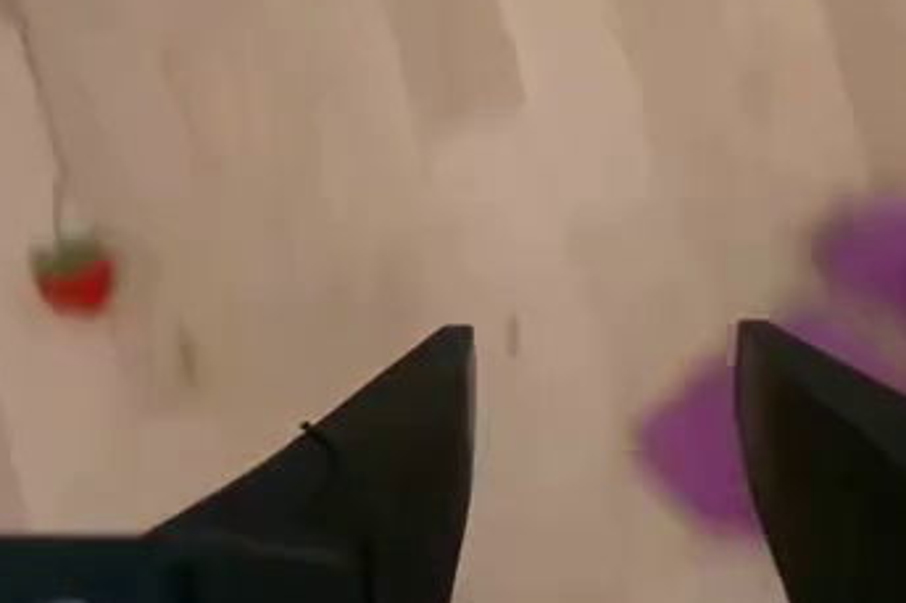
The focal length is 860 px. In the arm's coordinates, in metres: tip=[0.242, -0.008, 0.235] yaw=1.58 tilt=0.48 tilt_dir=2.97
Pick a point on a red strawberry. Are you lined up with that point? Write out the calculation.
Red strawberry: pixel (69, 262)
Where the gripper would land: (492, 326)
Error right in the picture ≈ -0.166 m
Error up in the picture ≈ 0.025 m
Picture right, in the arm's axes = (cos(yaw), sin(yaw)) = (cos(1.58), sin(1.58)) = (-0.009, 1.000)
Picture up, in the arm's axes = (-sin(yaw), cos(yaw)) = (-1.000, -0.009)
Move = error right · picture right + error up · picture up = -0.166 · (-0.009, 1.000) + 0.025 · (-1.000, -0.009) = (-0.024, -0.166) m
New position = tip + move = (0.242, -0.008) + (-0.024, -0.166) = (0.218, -0.174) m
Length of the move = √((-0.024)² + (-0.166)²) = 0.168 m
Lined up (within 0.02 m)? 0.168 ≥ 0.02, so no
